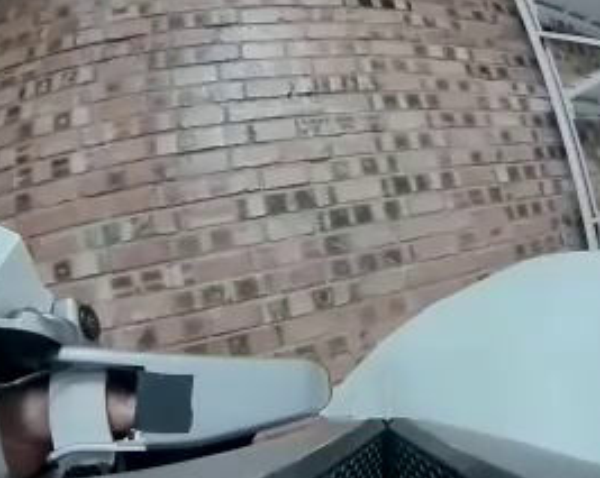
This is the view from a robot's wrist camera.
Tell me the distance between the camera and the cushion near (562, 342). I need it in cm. 22.9 centimeters
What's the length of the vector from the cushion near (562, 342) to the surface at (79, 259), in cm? 89.9 centimeters
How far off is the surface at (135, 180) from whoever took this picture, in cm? 78.6 centimeters
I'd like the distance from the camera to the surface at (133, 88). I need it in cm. 81.5 centimeters
